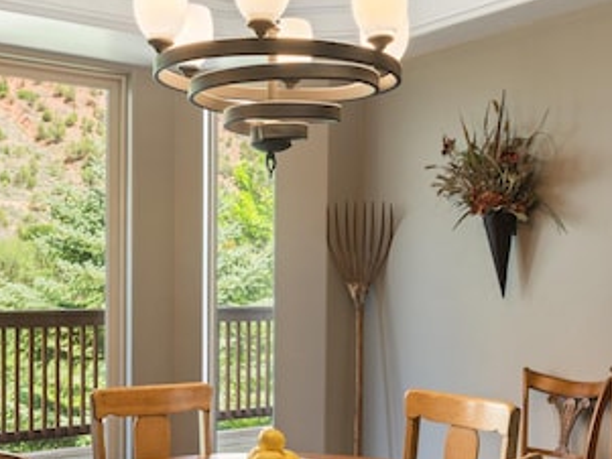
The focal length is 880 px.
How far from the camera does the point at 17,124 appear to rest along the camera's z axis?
15.1 feet

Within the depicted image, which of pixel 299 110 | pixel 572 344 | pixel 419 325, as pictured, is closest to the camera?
pixel 299 110

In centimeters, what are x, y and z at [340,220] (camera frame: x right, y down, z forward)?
(19, -5, 498)

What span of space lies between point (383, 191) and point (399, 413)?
1.23 metres

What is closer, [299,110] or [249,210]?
[299,110]

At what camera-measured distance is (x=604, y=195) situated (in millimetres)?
3853

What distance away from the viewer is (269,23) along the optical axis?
2165 millimetres

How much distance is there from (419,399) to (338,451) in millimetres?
2211

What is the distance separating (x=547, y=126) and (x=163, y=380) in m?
2.40

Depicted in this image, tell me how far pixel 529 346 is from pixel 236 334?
5.37ft

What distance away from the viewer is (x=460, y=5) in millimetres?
4090

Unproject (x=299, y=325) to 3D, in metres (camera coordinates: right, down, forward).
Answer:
(-0.03, 0.53, 4.83)

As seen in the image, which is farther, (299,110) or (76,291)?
(76,291)

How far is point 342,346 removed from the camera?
16.4 feet

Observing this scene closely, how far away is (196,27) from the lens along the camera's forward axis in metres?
2.57

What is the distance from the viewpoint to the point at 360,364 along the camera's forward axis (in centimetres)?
486

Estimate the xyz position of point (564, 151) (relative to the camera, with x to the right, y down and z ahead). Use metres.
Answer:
(1.16, -0.35, 4.03)

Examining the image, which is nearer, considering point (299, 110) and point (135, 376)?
point (299, 110)

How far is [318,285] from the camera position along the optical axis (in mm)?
4887

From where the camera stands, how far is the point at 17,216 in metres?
4.56

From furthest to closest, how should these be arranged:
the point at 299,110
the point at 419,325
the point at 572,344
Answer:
the point at 419,325 → the point at 572,344 → the point at 299,110

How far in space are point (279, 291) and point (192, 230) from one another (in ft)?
1.94

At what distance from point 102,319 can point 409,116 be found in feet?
6.57
